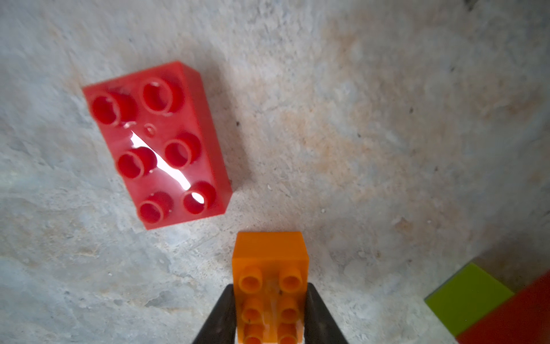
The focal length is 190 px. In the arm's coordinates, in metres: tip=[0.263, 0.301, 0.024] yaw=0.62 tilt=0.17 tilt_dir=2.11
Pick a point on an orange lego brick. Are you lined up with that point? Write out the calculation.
Orange lego brick: pixel (269, 262)
Spot straight below the gripper: (268, 291)
Error right in the image ≈ 0.000 m
Error up in the image ≈ 0.024 m
Image right, in the arm's axes = (cos(yaw), sin(yaw)) = (cos(0.62), sin(0.62)) = (0.814, 0.581)
Image up, in the arm's axes = (-sin(yaw), cos(yaw)) = (-0.581, 0.814)
Move = error right * image right + error up * image up = 0.000 * (0.814, 0.581) + 0.024 * (-0.581, 0.814) = (-0.014, 0.020) m
Target = tip + move = (0.263, 0.301) + (-0.014, 0.020) = (0.249, 0.321) m
Length of the move = sqrt((-0.014)^2 + 0.020^2) = 0.024 m
Lined up (within 0.02 m)? 0.024 >= 0.02, so no
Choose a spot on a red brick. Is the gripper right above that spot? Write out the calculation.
Red brick: pixel (158, 146)
Spot straight below the gripper: (268, 291)
Error right in the image ≈ -0.036 m
Error up in the image ≈ 0.068 m
Image right, in the arm's axes = (cos(yaw), sin(yaw)) = (cos(0.62), sin(0.62)) = (0.814, 0.581)
Image up, in the arm's axes = (-sin(yaw), cos(yaw)) = (-0.581, 0.814)
Move = error right * image right + error up * image up = -0.036 * (0.814, 0.581) + 0.068 * (-0.581, 0.814) = (-0.069, 0.034) m
Target = tip + move = (0.263, 0.301) + (-0.069, 0.034) = (0.194, 0.335) m
Length of the move = sqrt((-0.069)^2 + 0.034^2) = 0.077 m
Lined up (within 0.02 m)? 0.077 >= 0.02, so no
